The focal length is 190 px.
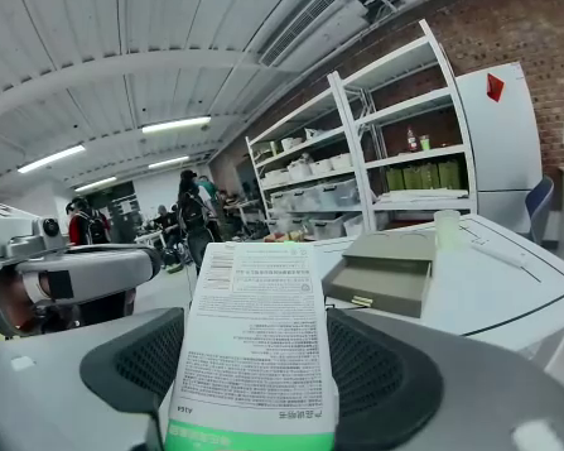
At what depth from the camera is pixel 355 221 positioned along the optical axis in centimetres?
227.5

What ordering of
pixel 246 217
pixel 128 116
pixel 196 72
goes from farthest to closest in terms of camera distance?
pixel 246 217
pixel 128 116
pixel 196 72

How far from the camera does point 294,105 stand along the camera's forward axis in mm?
2928

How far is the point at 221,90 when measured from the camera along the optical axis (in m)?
2.56

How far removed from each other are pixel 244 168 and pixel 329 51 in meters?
2.86

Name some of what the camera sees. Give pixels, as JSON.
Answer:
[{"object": "package", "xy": [251, 316]}]

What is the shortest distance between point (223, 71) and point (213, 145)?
327.0 centimetres

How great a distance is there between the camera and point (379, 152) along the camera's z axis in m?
2.15

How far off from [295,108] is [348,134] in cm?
161.1

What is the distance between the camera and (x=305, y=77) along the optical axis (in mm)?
2504

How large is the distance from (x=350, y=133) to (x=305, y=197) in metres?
0.98

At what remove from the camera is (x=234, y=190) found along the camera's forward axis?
576.8 cm

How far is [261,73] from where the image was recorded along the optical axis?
2618mm

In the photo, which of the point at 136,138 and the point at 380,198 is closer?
the point at 380,198

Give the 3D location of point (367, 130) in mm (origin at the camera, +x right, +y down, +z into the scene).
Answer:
(1094, -1154, 2164)

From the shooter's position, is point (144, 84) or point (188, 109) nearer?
point (144, 84)

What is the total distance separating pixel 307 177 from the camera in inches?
97.92

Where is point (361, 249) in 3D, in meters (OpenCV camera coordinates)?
(0.234, 0.071, 0.551)
